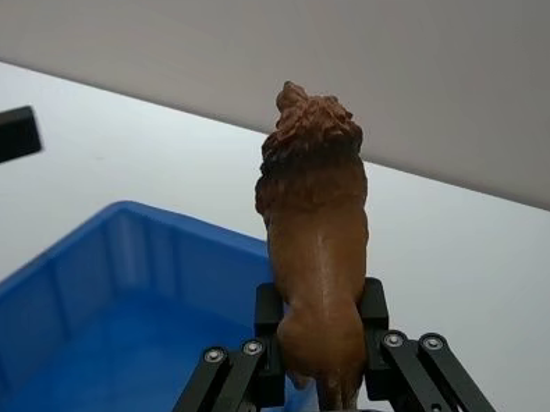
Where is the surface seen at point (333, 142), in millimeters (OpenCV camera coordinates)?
(17, -18, 154)

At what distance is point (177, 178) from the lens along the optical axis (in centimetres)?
55.3

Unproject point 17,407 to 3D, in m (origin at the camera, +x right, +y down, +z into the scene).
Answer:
(-0.150, 0.117, 0.339)

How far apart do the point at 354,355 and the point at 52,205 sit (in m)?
0.44

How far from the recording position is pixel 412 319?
403 millimetres

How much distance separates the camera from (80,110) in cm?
66.4

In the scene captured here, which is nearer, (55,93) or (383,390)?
(383,390)

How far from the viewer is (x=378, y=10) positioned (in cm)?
50.1

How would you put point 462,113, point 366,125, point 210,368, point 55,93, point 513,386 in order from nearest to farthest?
1. point 210,368
2. point 513,386
3. point 462,113
4. point 366,125
5. point 55,93

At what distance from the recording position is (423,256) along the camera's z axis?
1.504 ft

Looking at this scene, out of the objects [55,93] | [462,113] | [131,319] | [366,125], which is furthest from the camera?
[55,93]

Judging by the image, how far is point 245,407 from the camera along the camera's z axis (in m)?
0.13

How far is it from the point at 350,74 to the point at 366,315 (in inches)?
16.96

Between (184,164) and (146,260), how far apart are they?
19.0 centimetres

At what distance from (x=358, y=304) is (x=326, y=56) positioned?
435mm

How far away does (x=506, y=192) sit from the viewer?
53.2 cm

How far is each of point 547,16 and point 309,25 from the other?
0.22 meters

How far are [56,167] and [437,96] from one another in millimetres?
387

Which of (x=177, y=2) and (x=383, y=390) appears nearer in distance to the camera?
(x=383, y=390)

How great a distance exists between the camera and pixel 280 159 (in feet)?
0.52

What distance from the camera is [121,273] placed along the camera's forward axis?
0.41 metres

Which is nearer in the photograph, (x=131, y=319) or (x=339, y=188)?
(x=339, y=188)

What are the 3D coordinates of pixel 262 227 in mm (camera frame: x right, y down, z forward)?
(-11, 18, 493)
